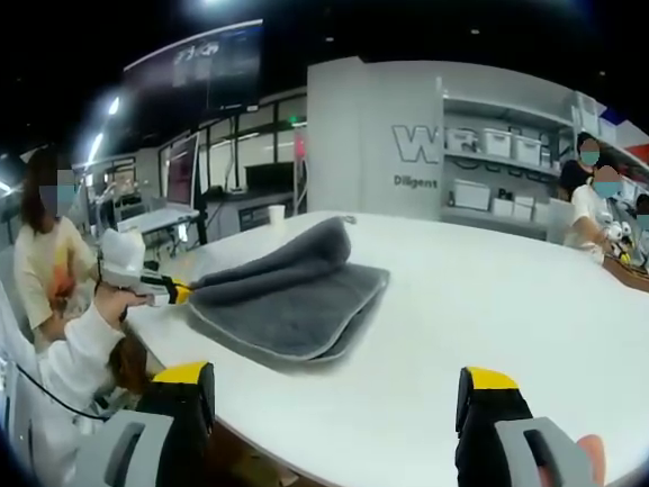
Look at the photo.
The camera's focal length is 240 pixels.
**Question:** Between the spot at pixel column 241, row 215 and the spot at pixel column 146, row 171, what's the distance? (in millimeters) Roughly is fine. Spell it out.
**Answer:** four thousand one hundred forty-six millimetres

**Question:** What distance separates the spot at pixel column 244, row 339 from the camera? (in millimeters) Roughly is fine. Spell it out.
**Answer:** two hundred eighty-two millimetres

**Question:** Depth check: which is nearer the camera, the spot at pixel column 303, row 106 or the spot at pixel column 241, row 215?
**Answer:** the spot at pixel column 241, row 215

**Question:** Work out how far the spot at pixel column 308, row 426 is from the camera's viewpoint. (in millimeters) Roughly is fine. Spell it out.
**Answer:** one hundred seventy-six millimetres

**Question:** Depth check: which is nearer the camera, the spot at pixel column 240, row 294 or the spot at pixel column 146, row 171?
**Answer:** the spot at pixel column 240, row 294

